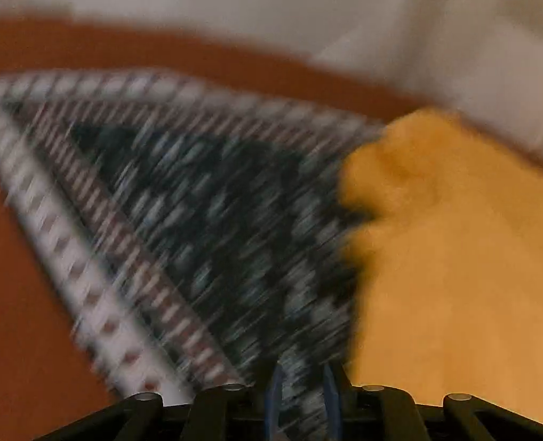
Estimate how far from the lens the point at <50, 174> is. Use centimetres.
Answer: 23.4 cm
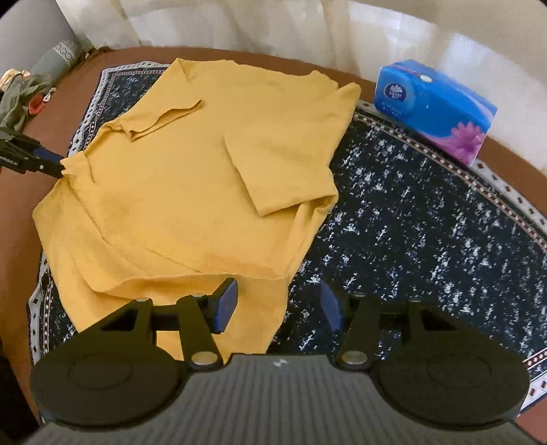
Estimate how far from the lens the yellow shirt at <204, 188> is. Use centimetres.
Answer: 22.2 cm
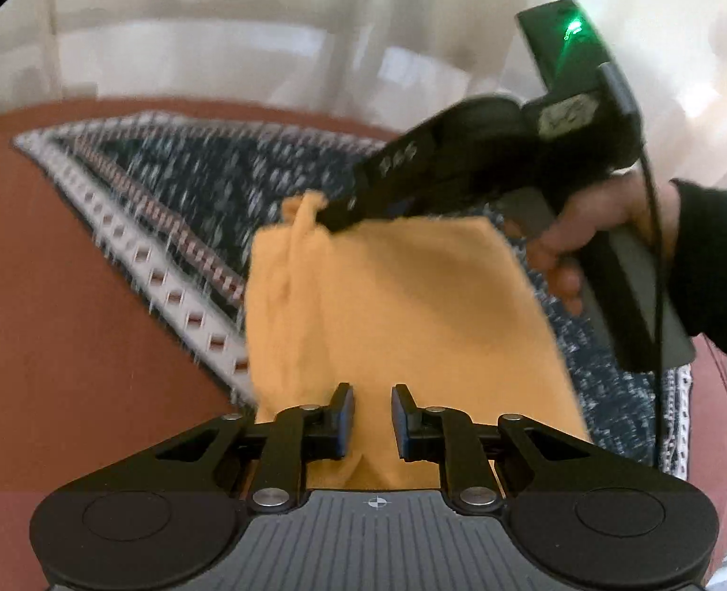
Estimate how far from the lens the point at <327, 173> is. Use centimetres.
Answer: 31.3 cm
